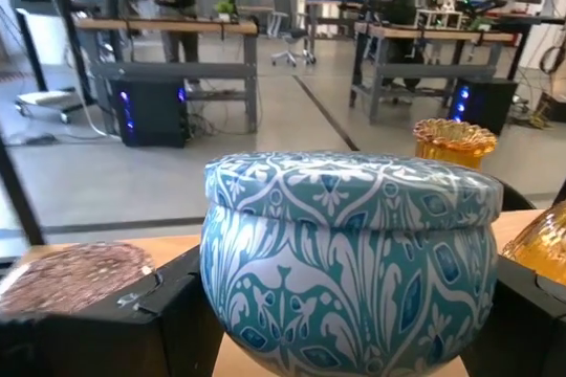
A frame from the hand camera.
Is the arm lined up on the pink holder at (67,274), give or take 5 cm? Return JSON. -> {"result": false}
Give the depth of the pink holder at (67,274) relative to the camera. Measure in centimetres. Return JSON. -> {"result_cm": 14.1}
